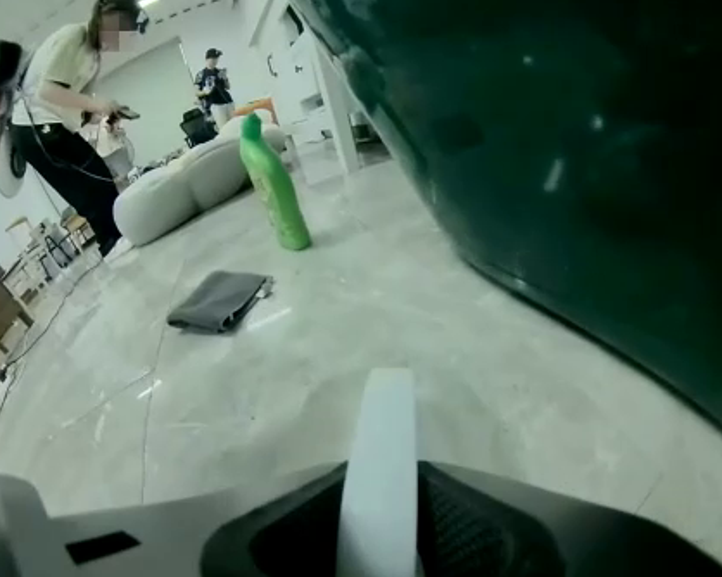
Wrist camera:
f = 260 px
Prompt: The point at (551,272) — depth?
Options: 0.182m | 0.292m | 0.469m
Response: 0.182m

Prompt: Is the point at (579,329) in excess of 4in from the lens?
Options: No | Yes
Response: Yes

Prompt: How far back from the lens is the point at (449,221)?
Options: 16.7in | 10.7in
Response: 10.7in

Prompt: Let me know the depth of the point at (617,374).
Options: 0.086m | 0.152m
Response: 0.152m

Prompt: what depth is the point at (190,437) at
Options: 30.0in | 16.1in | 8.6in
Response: 8.6in

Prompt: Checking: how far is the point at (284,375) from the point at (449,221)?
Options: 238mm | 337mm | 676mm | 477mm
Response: 238mm

